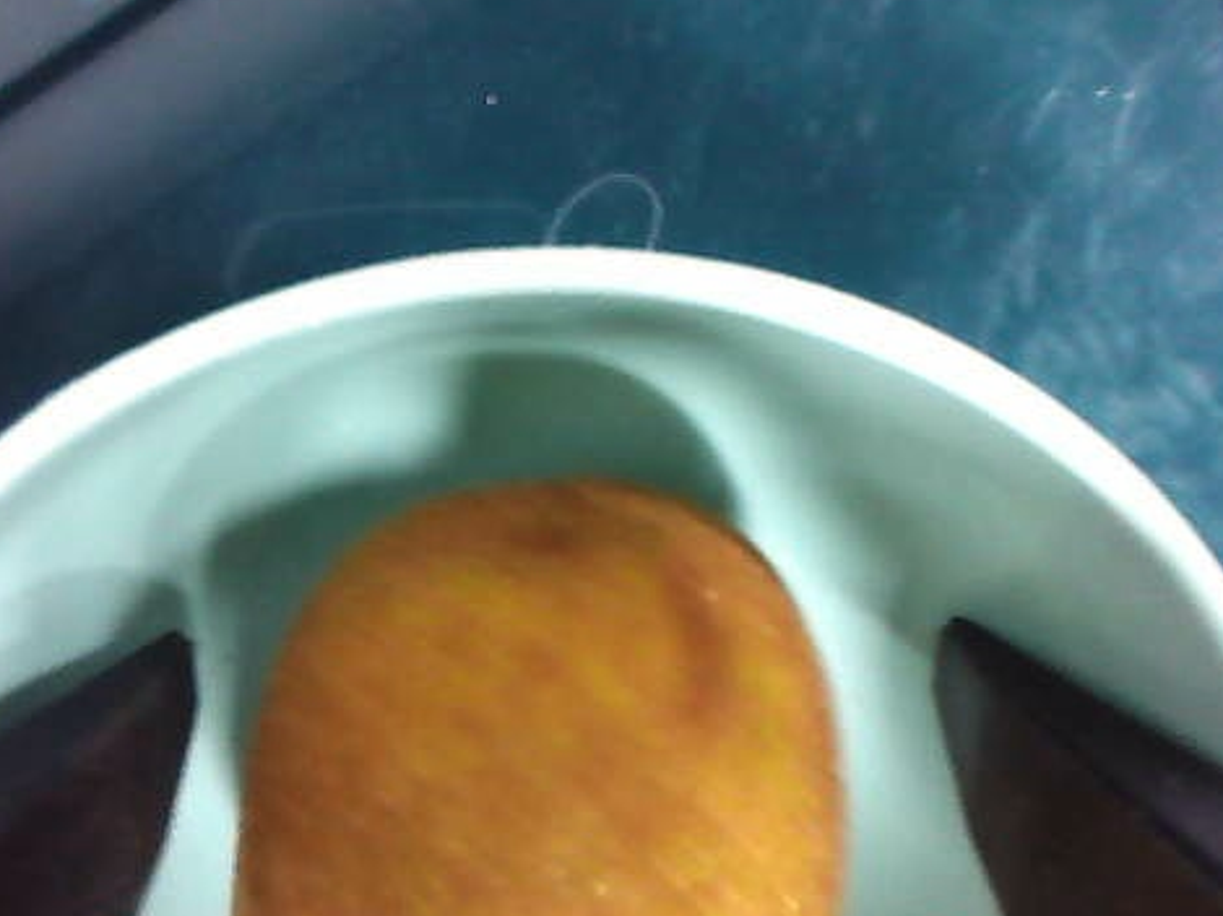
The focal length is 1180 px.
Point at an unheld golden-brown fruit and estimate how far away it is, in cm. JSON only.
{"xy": [542, 771], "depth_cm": 9.6}
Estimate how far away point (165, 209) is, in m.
0.14
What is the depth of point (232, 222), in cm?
14.4
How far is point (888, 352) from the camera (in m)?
0.09
